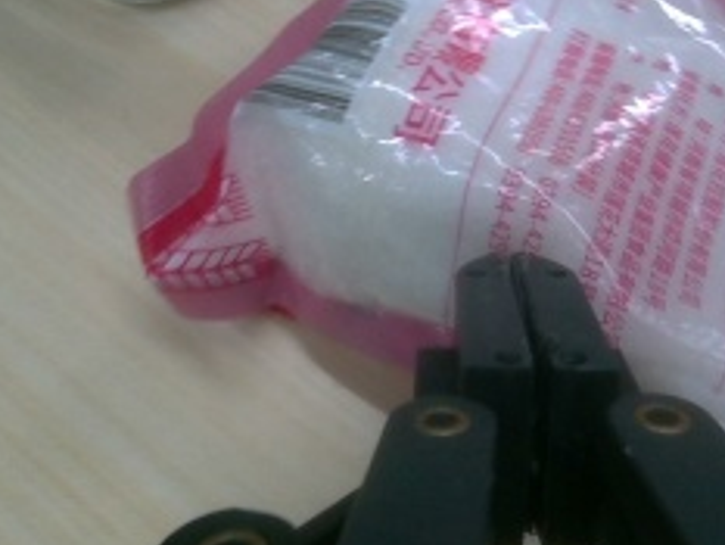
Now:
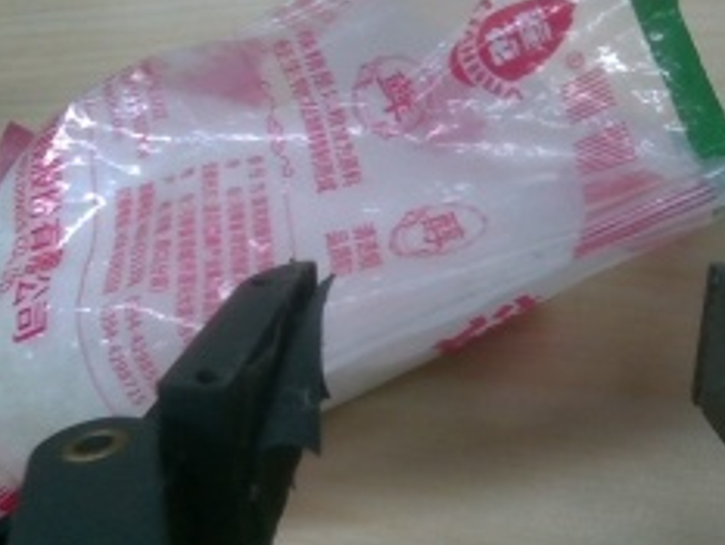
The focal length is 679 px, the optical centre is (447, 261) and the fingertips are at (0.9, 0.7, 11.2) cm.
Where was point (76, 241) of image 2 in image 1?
[503, 58]
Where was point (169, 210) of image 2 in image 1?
[625, 97]
